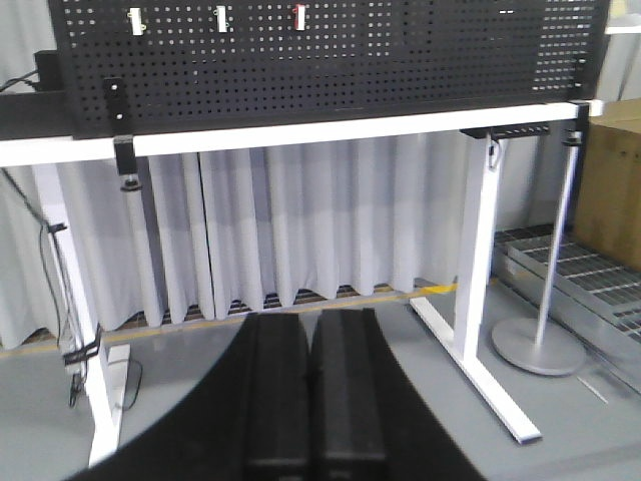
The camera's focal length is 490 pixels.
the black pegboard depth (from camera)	80 centimeters.
